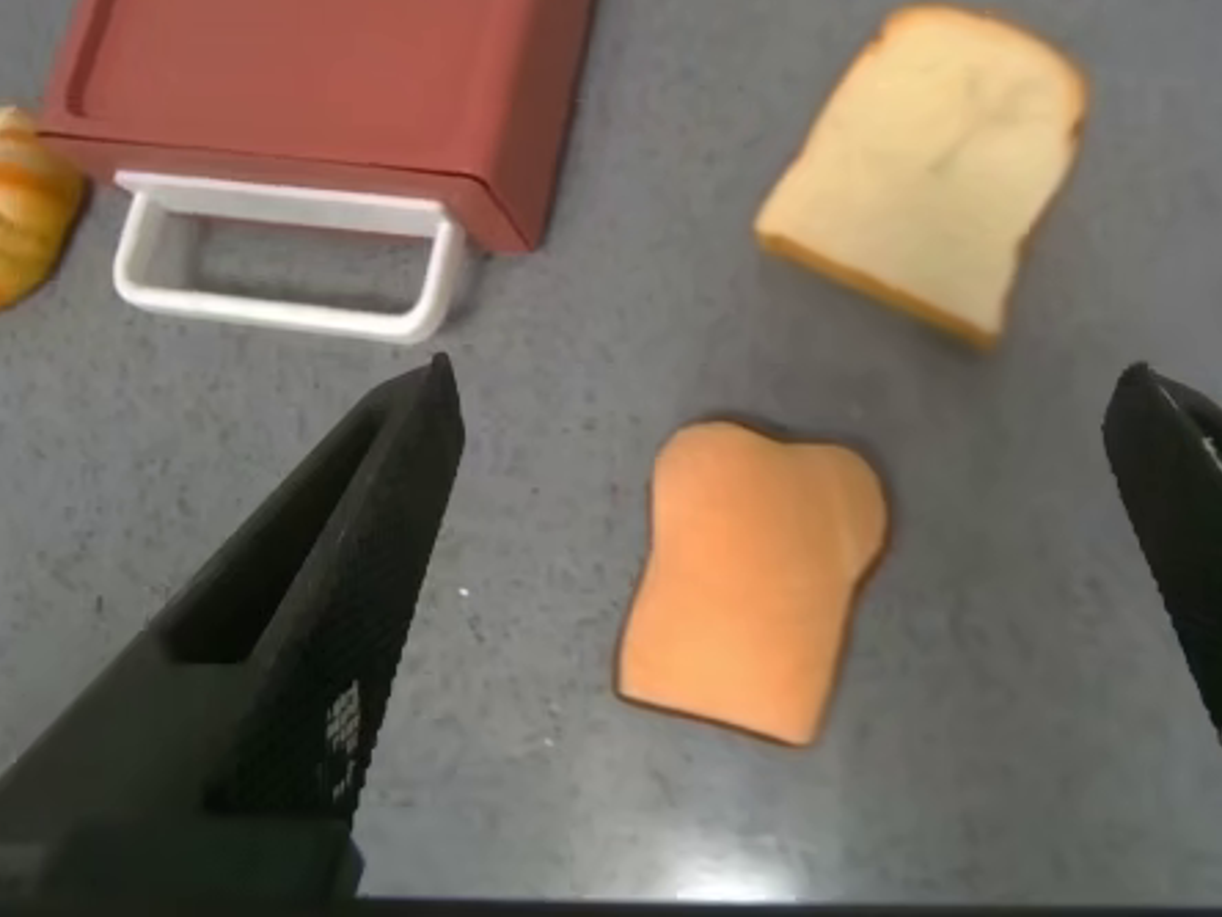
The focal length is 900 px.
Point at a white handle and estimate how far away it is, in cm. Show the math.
Location: (166, 196)
Opposite edges: (280, 326), (293, 189)
Size in pixels = √((293 - 280)² + (326 - 189)²) = 138 px
Physical size ≈ 5.7 cm
Distance = focal length · physical size / size in pixels = 900 · 5.7 / 138 = 37.2 cm
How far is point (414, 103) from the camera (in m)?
0.34
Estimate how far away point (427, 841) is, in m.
0.36
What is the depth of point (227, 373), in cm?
41.2
